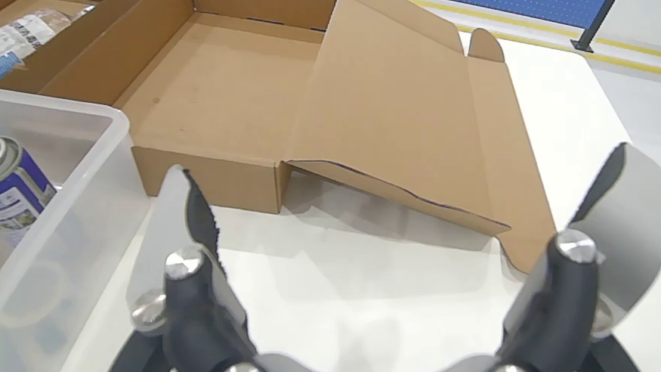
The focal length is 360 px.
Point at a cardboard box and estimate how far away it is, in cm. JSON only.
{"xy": [228, 80], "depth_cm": 42.8}
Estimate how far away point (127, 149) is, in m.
0.25
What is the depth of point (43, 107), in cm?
23.8
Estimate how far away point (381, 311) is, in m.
0.28
